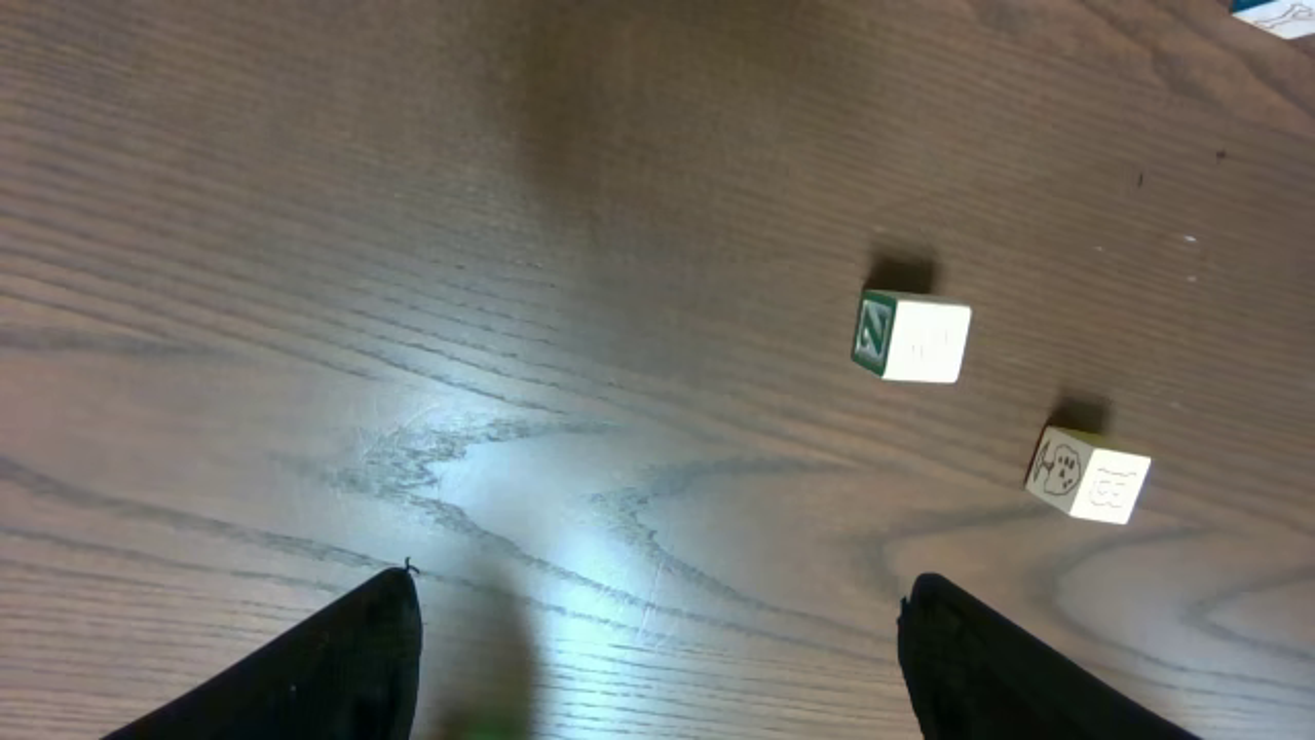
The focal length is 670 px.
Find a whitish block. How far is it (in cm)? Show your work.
Position in the image: (1083, 475)
Edge pixels: (1071, 515), (1100, 438)
Size in pixels = sqrt((1100 - 1071)^2 + (515 - 438)^2) = 82 px
True size: about 3.4 cm
Distance from the camera = focal length * true size / size in pixels = 670 * 3.4 / 82 = 27.8 cm
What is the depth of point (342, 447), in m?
0.25
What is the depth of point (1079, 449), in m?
0.27
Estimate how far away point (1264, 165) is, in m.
0.28
